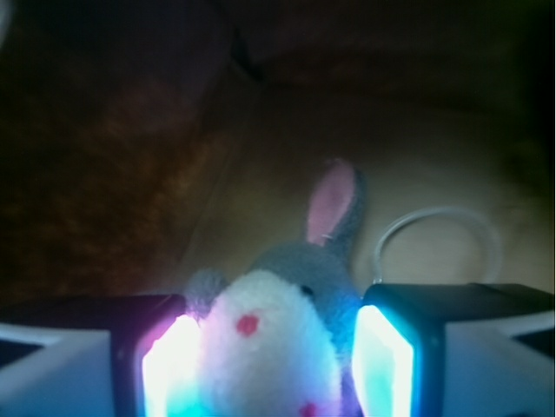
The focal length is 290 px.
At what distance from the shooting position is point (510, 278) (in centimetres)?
8.0

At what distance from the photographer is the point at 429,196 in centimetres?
9.3

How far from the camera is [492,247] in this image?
84 millimetres
